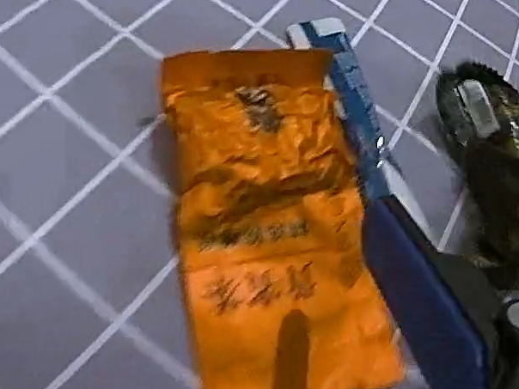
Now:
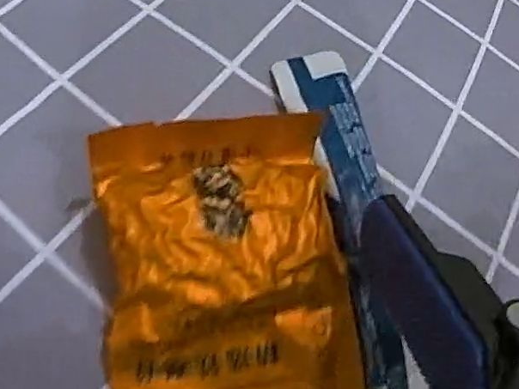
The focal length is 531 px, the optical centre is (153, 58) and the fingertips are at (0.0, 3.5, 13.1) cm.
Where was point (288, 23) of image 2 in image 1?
out of view
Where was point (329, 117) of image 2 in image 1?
[334, 61]
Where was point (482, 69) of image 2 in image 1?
[454, 38]
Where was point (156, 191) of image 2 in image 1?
[212, 100]
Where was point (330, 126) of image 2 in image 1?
[335, 69]
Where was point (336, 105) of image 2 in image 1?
[338, 53]
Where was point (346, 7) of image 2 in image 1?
out of view
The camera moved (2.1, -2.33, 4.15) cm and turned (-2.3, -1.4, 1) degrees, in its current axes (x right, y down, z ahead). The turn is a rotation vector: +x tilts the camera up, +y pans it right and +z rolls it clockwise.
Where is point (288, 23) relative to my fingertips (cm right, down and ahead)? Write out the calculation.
Match in image 1: out of view, so can't triangulate
Depth ≈ 17.1 cm
Right of the camera ≈ 4.5 cm
Down from the camera ≈ -1.1 cm
From the fingertips = (right, down, depth) − fingertips = (4.5, -1.1, 17.1) − (0.0, 3.5, 13.1) = (4.5, -4.6, 4.0) cm
Between the fingers? no
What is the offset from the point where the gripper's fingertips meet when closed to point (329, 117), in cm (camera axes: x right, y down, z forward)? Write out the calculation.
Match in image 1: (334, 61)
Lens distortion: small
Without the rotation = (334, 61) rotated by (2.3, 1.4, -1) degrees = (349, 36)
Shift in y = 36 − 117 = -81 px
Pixels from centre = 36 − 58 = -22 px
Depth = (focal length × move down − pixels from centre × move ahead) / shift = (531 × (-2.33) − (-22) × 4.15) / (-81) = (-1237.23 − (-91.3)) / (-81) = -1145.93 / (-81) = 14.1 cm
Right of the camera ≈ 4.9 cm
Down from the camera ≈ 1.6 cm
From the fingertips = (right, down, depth) − fingertips = (4.9, 1.6, 14.1) − (0.0, 3.5, 13.1) = (4.9, -1.9, 1.0) cm
Between the fingers? no
